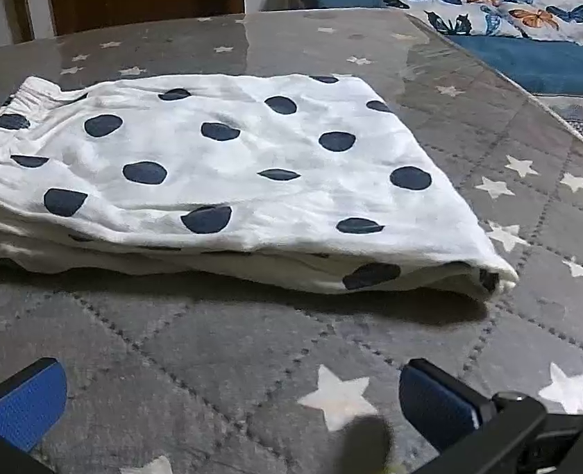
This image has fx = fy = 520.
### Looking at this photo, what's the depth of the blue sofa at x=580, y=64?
1704 mm

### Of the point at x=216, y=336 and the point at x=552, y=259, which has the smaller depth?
the point at x=216, y=336

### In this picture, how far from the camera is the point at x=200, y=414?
162 mm

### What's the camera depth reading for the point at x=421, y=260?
191 mm

